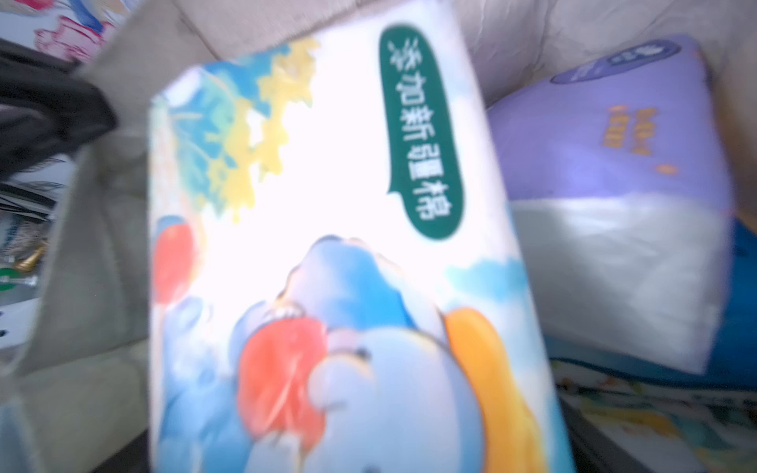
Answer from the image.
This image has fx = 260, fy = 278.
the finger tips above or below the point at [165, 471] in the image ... above
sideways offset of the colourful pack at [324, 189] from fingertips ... 0.4 inches to the left
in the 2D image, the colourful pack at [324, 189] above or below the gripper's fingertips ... above
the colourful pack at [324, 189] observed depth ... 2.3 inches
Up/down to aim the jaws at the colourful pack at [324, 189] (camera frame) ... up
